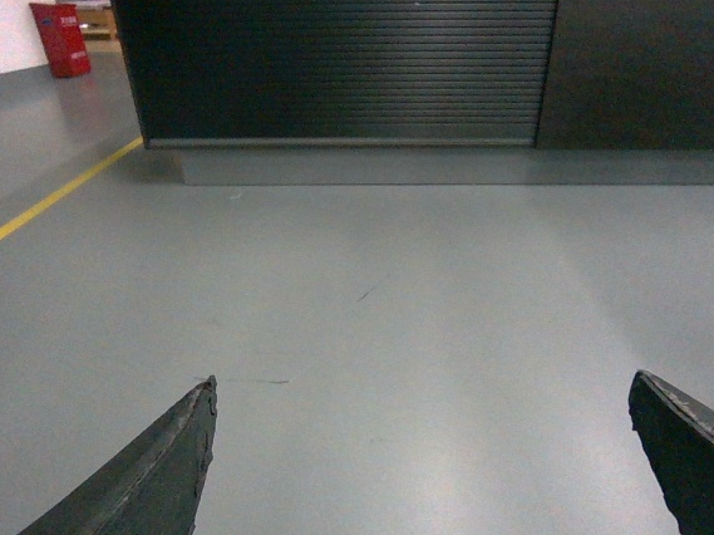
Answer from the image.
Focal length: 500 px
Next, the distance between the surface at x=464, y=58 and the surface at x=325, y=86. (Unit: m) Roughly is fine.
0.4 m
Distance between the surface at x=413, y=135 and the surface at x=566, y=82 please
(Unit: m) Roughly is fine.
0.5 m
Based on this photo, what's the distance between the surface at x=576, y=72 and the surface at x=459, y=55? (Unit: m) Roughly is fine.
0.4 m
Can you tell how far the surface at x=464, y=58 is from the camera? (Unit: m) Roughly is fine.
1.6 m
